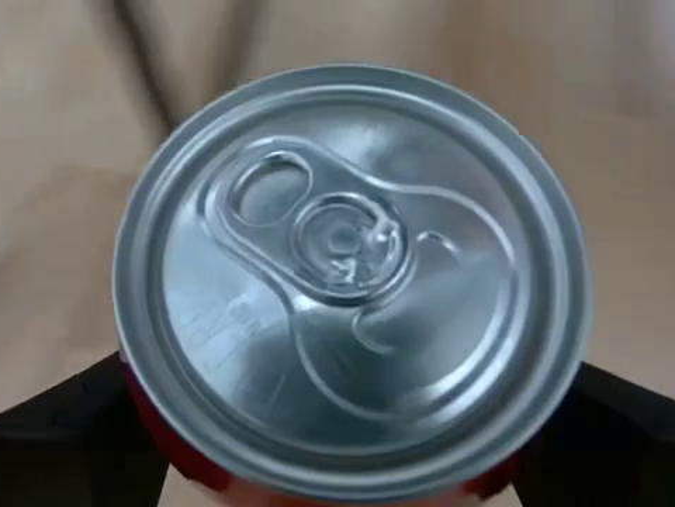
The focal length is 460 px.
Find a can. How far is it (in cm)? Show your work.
Position in the image: (352, 273)
Opposite edges: (113, 283), (589, 283)
Span in the image = 589 - 113 = 476 px
True span ≈ 7.3 cm
Depth = focal length · true span / span in the image = 460 · 7.3 / 476 = 7.1 cm
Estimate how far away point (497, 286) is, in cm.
7.0
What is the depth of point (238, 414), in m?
0.06
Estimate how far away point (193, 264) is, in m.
0.07
